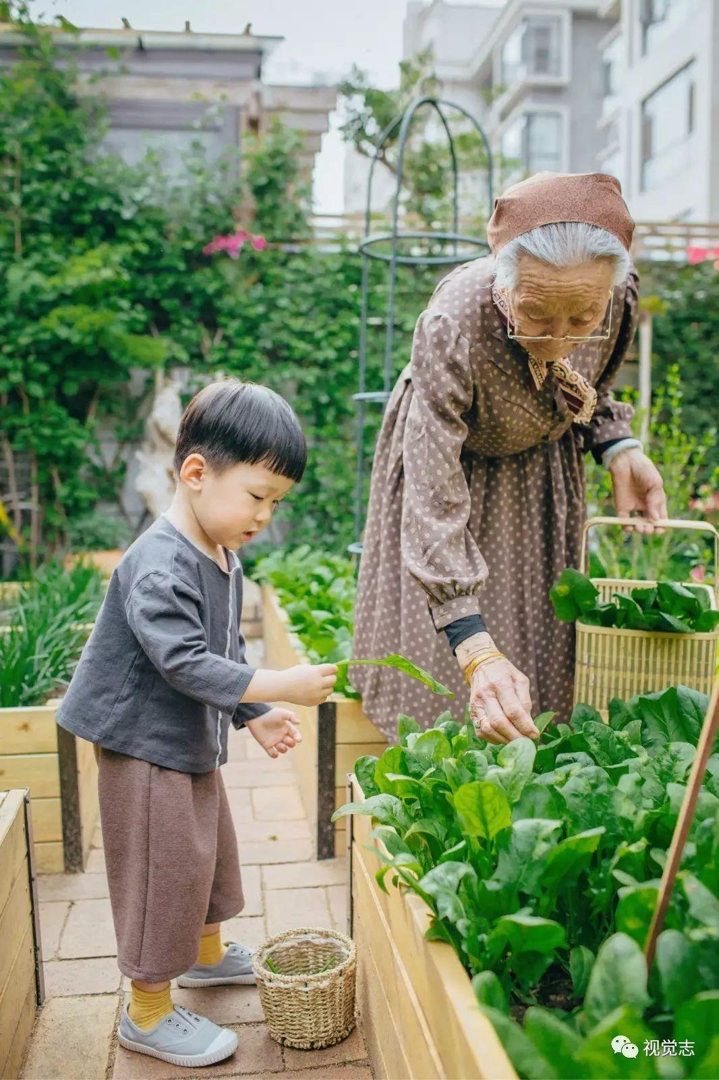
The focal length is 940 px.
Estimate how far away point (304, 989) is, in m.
1.607
